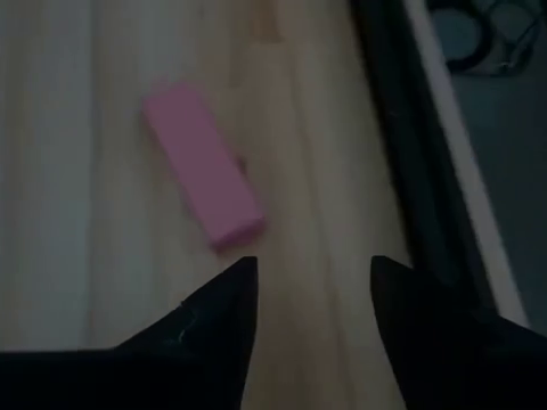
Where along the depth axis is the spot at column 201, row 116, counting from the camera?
17 cm

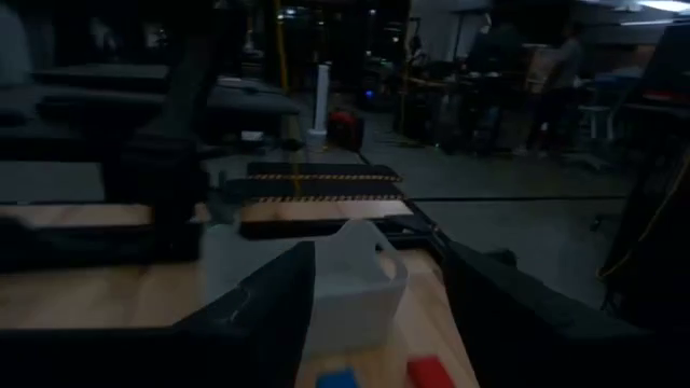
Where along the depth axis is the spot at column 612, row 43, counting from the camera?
441 cm

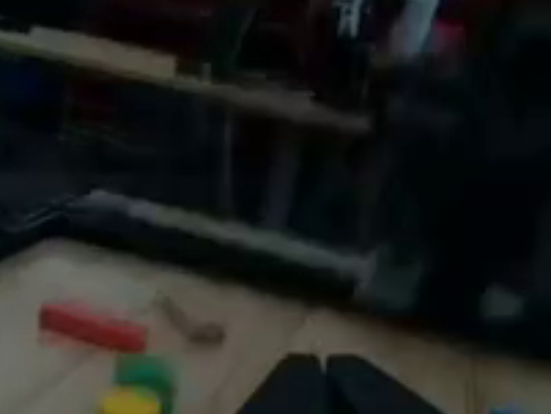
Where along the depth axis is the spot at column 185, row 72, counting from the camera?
312 cm

